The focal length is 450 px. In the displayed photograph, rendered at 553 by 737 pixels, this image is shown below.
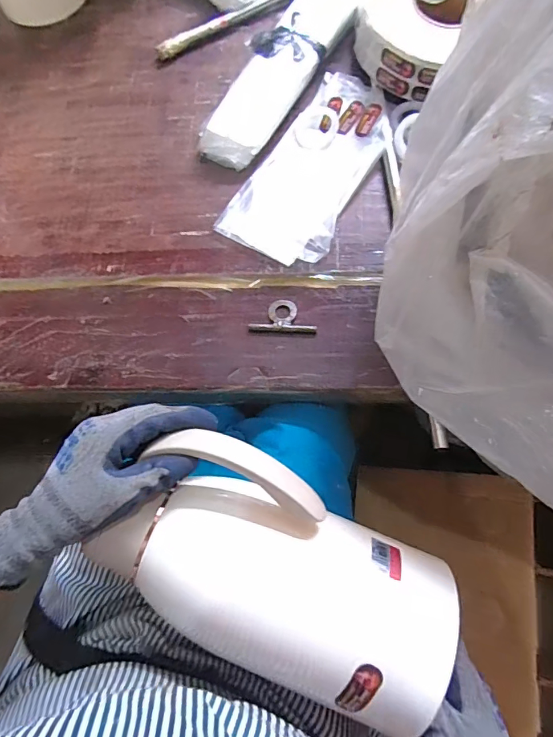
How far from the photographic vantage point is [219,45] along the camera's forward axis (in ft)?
2.02

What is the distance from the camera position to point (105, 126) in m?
0.58

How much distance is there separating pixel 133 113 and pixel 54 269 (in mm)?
244

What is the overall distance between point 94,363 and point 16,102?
0.41 metres

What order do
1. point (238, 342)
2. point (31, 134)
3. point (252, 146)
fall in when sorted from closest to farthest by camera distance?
point (238, 342) → point (252, 146) → point (31, 134)

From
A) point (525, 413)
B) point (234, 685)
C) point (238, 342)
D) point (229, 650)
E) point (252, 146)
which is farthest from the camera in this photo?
point (252, 146)

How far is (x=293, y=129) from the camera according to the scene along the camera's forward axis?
56.5 centimetres

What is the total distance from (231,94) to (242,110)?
0.02 metres

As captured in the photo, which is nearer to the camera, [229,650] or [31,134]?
[229,650]

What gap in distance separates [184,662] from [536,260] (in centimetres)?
42.2

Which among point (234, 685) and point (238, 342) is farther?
point (238, 342)

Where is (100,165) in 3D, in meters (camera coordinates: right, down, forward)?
(-0.222, -0.255, 0.563)

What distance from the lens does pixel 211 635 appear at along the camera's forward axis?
0.33 metres

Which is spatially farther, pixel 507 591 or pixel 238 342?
pixel 507 591

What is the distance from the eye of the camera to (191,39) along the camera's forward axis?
611 mm

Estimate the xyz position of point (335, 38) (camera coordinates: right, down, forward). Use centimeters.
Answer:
(7.5, -42.1, 57.1)

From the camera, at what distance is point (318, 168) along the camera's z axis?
53.9cm

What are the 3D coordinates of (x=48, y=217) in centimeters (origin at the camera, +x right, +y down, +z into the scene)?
(-27.4, -18.2, 53.9)

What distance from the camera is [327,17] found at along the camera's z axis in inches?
22.49

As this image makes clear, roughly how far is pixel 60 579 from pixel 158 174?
46.6cm

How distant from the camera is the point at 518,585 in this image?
1.888 feet

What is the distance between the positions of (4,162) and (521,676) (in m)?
0.91

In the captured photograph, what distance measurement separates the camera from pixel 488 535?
599 mm
